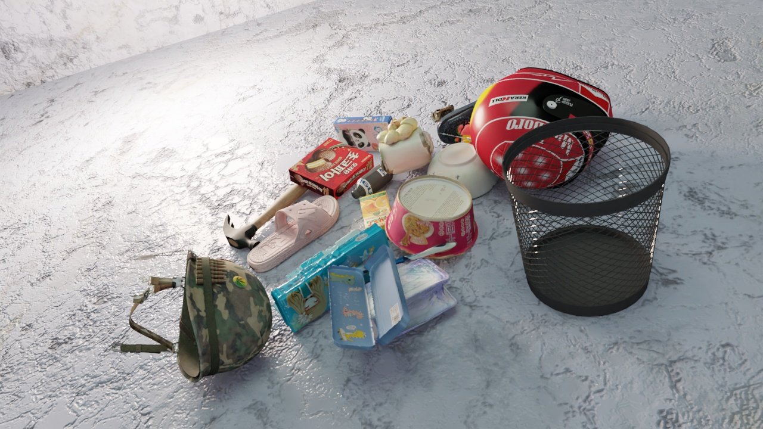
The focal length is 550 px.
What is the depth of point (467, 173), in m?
1.123
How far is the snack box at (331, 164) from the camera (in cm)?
128.9
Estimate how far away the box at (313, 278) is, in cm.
99.3
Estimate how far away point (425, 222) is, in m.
0.983
